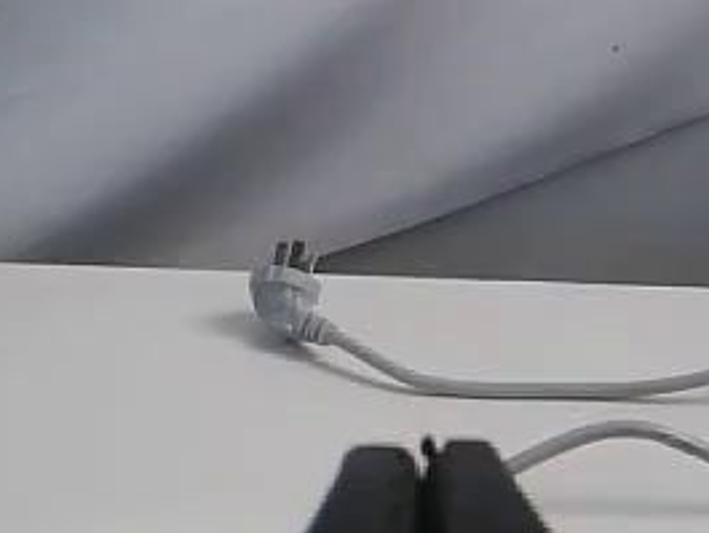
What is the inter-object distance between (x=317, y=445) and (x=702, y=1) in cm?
54.9

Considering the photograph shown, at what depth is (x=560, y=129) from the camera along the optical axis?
0.990 m

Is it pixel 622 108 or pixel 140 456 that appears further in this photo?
pixel 622 108

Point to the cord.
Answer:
(680, 378)

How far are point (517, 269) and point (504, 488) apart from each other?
93.6 cm

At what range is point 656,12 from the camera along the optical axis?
0.959 metres

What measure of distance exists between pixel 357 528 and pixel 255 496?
1.439 ft

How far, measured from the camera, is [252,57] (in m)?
0.961

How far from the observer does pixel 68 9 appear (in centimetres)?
94.6

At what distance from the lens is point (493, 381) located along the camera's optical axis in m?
0.624

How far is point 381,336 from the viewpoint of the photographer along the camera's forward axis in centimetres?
66.9

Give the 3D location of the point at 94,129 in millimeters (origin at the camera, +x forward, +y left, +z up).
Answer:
(978, 191, 101)

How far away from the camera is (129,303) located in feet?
2.297

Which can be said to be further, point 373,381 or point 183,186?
point 183,186

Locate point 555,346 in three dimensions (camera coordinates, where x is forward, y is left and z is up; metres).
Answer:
(0.662, -0.102, -0.041)

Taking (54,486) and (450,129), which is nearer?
(54,486)

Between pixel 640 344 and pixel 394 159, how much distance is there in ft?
1.204

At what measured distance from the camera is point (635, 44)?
96.8cm
